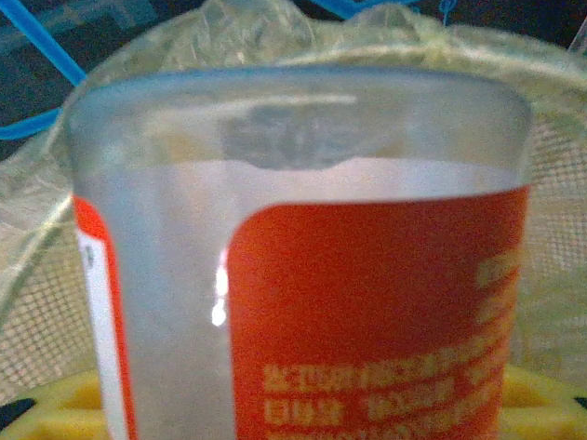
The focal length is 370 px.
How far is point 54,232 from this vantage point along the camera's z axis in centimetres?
13.6

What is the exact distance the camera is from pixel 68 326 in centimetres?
14.1

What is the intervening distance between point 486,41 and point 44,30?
333 mm

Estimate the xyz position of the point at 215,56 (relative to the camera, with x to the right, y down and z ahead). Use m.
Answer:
(-0.031, -0.064, 0.143)

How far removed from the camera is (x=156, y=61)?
0.14 m

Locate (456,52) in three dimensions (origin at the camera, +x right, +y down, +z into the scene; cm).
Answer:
(5.8, -6.0, 12.9)

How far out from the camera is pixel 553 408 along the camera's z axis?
0.190ft

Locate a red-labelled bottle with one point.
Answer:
[369, 304]

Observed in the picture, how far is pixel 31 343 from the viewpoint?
0.13 meters

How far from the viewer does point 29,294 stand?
0.13m

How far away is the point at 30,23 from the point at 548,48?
0.35 meters

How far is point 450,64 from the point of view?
0.13 meters

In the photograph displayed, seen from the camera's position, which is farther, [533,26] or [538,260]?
[533,26]

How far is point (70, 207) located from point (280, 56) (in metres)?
0.10

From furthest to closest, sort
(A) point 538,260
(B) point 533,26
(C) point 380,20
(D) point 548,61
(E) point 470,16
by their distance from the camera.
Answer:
(B) point 533,26 > (E) point 470,16 > (A) point 538,260 > (C) point 380,20 > (D) point 548,61

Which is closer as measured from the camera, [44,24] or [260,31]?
[260,31]

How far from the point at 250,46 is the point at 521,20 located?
39.7 centimetres

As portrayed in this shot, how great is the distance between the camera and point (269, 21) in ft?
0.46
